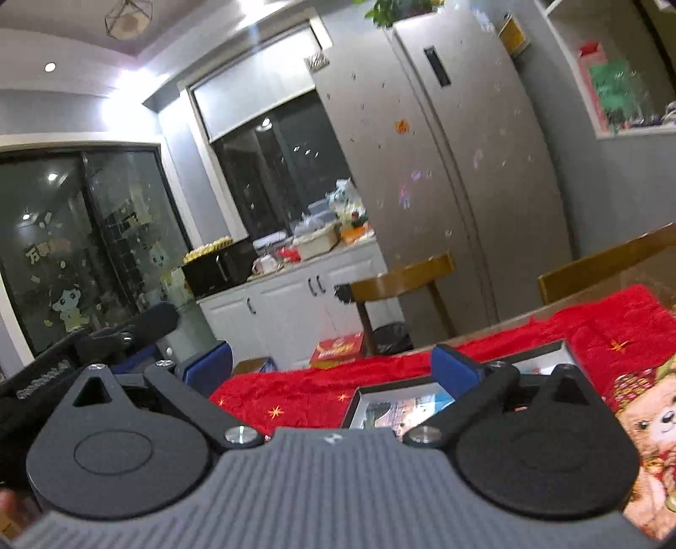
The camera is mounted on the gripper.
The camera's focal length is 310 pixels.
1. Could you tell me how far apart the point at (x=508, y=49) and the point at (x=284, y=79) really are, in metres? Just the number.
1.550
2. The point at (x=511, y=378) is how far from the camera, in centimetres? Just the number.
7.6
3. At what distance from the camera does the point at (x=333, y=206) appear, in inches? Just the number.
79.8
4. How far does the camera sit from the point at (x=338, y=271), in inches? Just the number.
73.2
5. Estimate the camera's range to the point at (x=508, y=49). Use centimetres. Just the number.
109.5
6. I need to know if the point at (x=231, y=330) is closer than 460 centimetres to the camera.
yes
